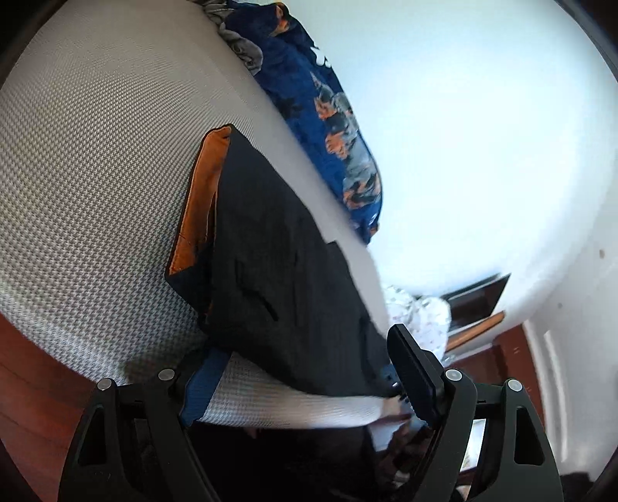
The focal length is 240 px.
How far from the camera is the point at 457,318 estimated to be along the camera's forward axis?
5.993 feet

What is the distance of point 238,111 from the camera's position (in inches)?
10.87

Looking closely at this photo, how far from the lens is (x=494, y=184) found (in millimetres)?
813

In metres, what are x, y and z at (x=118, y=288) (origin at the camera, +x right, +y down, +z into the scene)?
(-0.094, 0.012, 0.091)

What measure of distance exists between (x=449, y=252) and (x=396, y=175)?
65.5 cm

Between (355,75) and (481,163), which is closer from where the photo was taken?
(355,75)

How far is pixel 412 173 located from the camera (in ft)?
2.610

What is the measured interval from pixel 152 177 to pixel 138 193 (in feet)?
0.067

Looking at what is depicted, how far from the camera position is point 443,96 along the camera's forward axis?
1.787ft

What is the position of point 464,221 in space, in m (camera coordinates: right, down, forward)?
(0.775, -0.212, 1.004)

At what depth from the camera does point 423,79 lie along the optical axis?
0.509 metres

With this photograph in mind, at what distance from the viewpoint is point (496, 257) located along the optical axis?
1261mm

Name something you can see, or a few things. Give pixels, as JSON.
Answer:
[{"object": "black fabric pants", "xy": [278, 270]}, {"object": "grey houndstooth-weave mattress", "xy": [89, 174]}]

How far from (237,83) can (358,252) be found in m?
0.600

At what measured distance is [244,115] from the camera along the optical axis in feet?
0.954

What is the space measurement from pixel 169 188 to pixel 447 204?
3.538 ft

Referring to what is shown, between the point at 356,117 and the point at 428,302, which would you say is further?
the point at 428,302

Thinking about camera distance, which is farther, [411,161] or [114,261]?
[411,161]
